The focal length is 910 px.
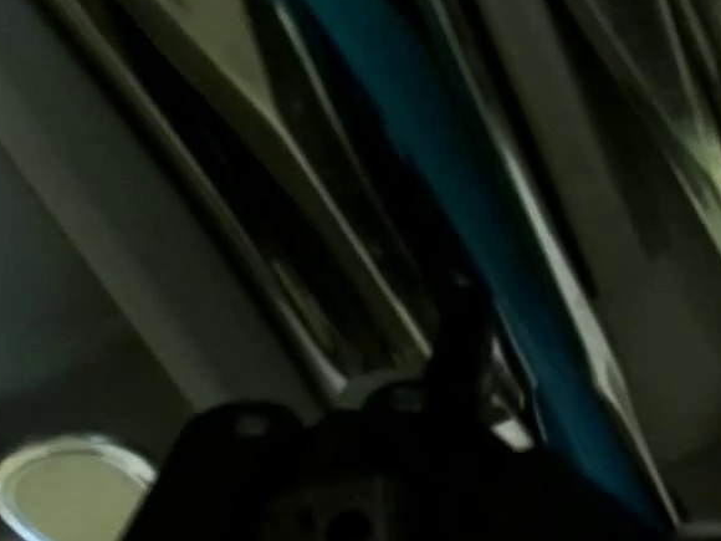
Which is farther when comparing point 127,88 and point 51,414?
point 51,414

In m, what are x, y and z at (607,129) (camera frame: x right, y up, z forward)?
(0.044, 0.025, 0.159)

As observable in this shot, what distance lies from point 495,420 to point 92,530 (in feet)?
0.24

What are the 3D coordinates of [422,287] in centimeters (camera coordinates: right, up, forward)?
(1.1, -0.3, 16.1)

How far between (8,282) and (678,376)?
0.430 feet

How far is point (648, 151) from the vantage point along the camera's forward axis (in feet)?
0.53

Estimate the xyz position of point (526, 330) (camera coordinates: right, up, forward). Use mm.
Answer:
(29, -11, 159)

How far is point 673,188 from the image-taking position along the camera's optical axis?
0.16 meters

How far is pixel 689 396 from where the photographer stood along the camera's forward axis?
0.619 feet

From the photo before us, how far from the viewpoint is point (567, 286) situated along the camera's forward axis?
153 mm

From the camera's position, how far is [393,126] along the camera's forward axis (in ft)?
0.47

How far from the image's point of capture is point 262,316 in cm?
16.0

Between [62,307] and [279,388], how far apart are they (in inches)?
1.89

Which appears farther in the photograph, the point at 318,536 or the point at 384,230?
the point at 384,230

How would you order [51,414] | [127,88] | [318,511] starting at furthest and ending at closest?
[51,414] → [127,88] → [318,511]

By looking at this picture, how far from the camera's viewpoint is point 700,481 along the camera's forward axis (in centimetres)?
19.6

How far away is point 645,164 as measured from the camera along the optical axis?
16.2 centimetres

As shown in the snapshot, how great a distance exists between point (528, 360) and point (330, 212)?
45 millimetres

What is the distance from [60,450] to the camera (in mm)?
137

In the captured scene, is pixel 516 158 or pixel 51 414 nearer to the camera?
pixel 516 158

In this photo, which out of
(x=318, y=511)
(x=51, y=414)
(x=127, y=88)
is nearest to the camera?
(x=318, y=511)
